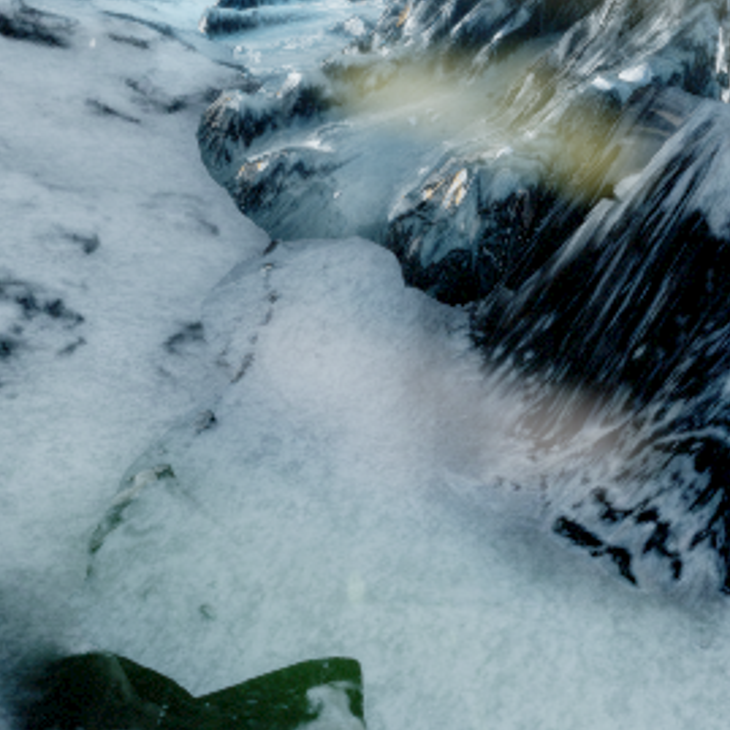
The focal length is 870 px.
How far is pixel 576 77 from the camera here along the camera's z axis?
7.65 m

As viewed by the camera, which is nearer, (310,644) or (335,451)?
(310,644)

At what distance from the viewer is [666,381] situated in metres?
5.07

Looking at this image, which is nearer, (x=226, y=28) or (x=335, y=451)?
(x=335, y=451)

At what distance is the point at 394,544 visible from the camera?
526 centimetres

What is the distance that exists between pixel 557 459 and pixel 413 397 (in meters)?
1.48

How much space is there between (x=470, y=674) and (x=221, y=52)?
404 inches

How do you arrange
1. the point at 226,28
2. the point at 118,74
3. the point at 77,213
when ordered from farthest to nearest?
the point at 226,28, the point at 118,74, the point at 77,213

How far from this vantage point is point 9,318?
6.68 m

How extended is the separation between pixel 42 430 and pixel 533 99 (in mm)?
5182

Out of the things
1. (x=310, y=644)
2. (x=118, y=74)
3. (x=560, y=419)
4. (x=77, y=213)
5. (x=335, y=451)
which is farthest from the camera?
(x=118, y=74)

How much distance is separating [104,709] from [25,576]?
1004 mm

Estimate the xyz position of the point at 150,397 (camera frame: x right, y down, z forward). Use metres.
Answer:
(-1.49, 0.18, 6.51)

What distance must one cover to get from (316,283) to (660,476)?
12.2 ft

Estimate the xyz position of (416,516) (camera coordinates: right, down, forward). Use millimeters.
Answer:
(340, 888, 5459)

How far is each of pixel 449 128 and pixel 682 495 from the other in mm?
5112

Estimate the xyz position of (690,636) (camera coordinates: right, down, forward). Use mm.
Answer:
(1671, 1355, 4483)

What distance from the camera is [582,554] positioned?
16.4ft

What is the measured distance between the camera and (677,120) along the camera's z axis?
5482 millimetres

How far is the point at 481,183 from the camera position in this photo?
704 centimetres

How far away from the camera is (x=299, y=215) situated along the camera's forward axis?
28.6 ft

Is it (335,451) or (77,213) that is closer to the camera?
(335,451)

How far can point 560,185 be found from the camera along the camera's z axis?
271 inches
